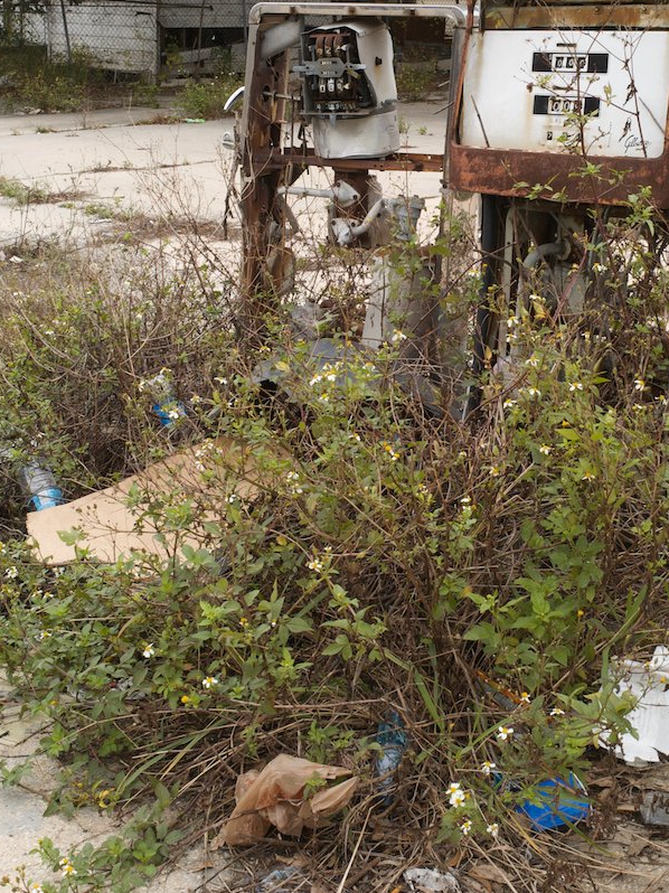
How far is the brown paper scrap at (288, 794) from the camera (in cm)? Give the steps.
Edge pixels: (218, 842), (358, 779)
Physical size ≈ 32.7 cm
Size in the image = √((358 − 218)² + (842 − 779)²) = 154 px
Focal length ≈ 1250 px
Distance from the camera = focal length × physical size ÷ size in the image = 1250 × 32.7 ÷ 154 = 265.4 cm
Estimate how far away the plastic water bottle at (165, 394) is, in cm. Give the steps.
Edge pixels: (152, 377), (176, 422)
Physical size ≈ 16.4 cm
Size in the image = √((176 − 152)² + (422 − 377)²) = 51 px
Distance from the camera = focal length × physical size ÷ size in the image = 1250 × 16.4 ÷ 51 = 402.0 cm
